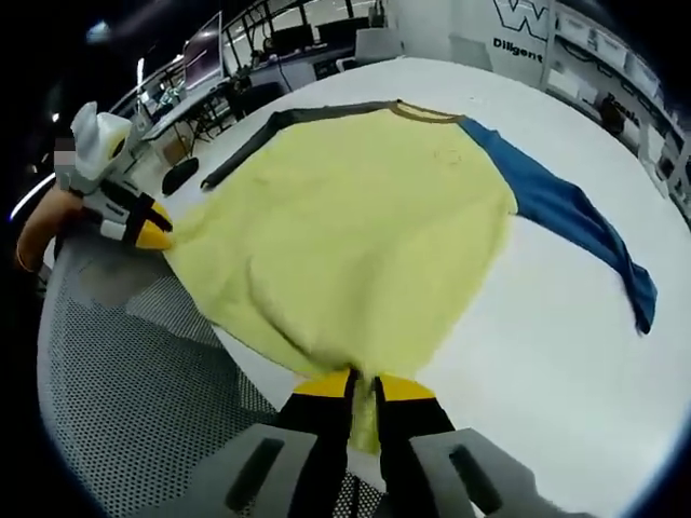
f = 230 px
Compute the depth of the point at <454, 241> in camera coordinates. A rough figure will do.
About 17 centimeters
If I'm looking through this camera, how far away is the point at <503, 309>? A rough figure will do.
About 14 centimeters
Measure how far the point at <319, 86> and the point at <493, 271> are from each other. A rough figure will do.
About 66 centimeters
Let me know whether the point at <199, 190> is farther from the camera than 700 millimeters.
No
